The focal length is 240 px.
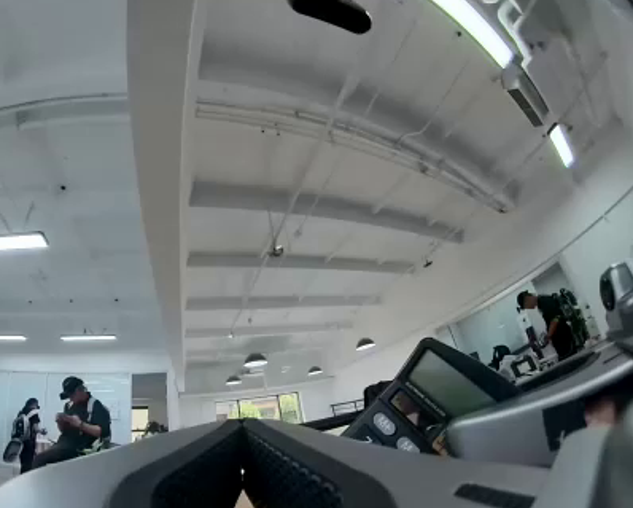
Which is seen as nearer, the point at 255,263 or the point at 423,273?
the point at 255,263

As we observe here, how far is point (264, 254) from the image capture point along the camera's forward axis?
441.3 cm

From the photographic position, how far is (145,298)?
13.823ft

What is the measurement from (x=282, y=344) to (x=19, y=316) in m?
7.359

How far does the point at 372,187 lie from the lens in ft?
12.546

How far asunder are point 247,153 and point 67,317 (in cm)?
576.4

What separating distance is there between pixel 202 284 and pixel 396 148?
406.1cm

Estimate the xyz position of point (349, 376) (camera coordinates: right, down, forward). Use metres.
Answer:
(1.158, 3.671, 6.943)

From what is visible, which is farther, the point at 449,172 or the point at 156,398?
the point at 156,398

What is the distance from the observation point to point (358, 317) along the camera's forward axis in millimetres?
7633

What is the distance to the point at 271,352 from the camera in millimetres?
6670

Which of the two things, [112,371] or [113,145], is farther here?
[112,371]

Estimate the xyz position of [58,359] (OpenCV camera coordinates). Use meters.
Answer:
(-6.119, 2.309, 3.220)

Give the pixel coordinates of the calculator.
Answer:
(436, 395)

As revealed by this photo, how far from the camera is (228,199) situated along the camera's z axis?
298.1cm

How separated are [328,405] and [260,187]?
6.444m

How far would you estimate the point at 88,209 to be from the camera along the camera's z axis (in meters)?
2.275

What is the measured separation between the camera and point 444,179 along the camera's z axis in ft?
11.989
